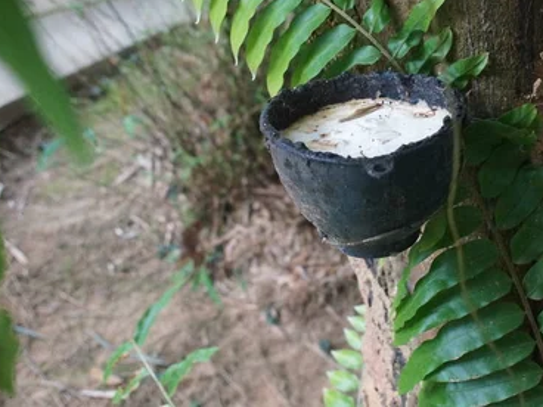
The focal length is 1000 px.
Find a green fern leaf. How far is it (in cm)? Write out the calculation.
Location: (459, 341)
Opposite edges: (399, 379), (518, 307)
Apparent size = sqrt((518 - 399)**2 + (379 - 307)**2) = 139 px
Actual size ~ 8.6 cm
Distance from the camera = focal length * actual size / apparent size = 1000 * 8.6 / 139 = 61.9 cm
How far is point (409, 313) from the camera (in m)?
0.621
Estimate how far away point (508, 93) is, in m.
0.651
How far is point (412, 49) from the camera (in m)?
0.657
